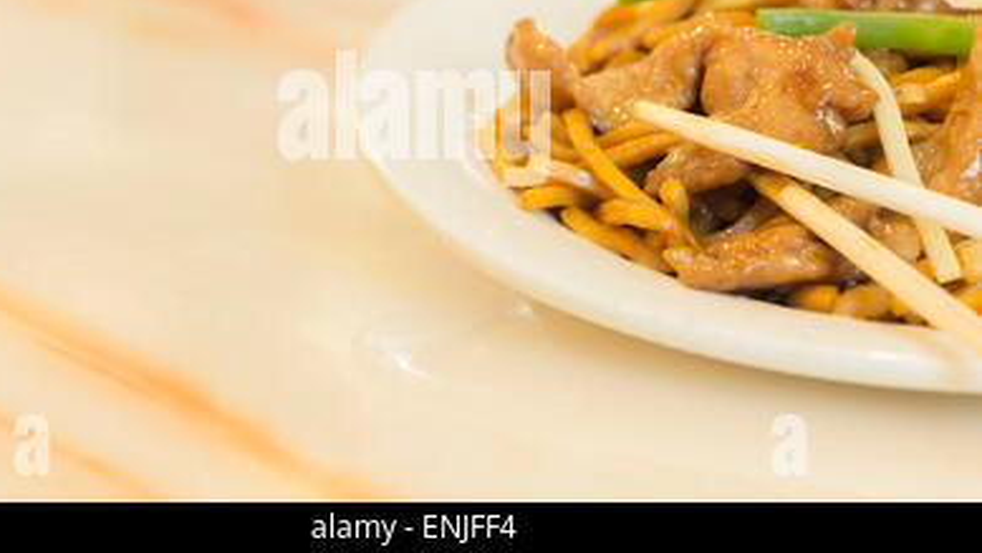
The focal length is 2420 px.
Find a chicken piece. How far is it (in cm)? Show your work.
Location: (771, 99)
Edge pixels: (647, 178), (851, 49)
Apparent size = √((851 − 647)² + (178 − 49)²) = 241 px
Actual size ≈ 4.8 cm
Distance from the camera = focal length × actual size ÷ apparent size = 2420 × 4.8 ÷ 241 = 48.2 cm
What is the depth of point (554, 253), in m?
0.467
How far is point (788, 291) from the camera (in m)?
0.478
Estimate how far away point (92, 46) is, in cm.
67.5
